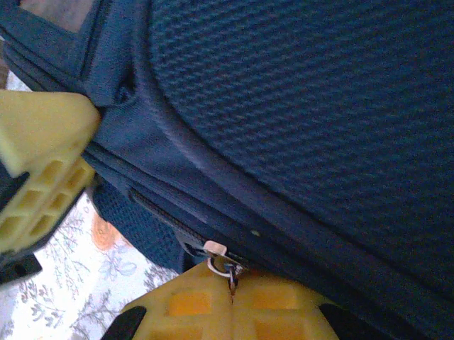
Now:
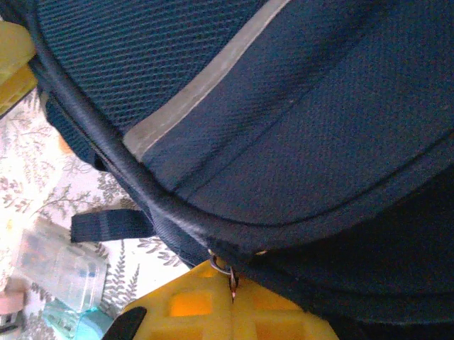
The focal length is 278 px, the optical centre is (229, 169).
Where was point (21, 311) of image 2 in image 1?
out of view
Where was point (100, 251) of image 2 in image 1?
out of view
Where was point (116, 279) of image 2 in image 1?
out of view
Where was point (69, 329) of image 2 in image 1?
out of view
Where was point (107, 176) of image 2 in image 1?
[156, 278]
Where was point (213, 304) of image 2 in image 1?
on the gripper
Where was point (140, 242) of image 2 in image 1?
out of view
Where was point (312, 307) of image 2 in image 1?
on the gripper
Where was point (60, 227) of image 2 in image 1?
out of view
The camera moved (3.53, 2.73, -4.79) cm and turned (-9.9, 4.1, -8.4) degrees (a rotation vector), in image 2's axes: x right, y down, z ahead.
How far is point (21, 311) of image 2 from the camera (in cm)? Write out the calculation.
Same point in image 1: out of view, so can't triangulate
Estimated depth ≈ 28.4 cm
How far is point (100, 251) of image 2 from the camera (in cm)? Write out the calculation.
Same point in image 1: out of view, so can't triangulate
Estimated depth ≈ 23.5 cm
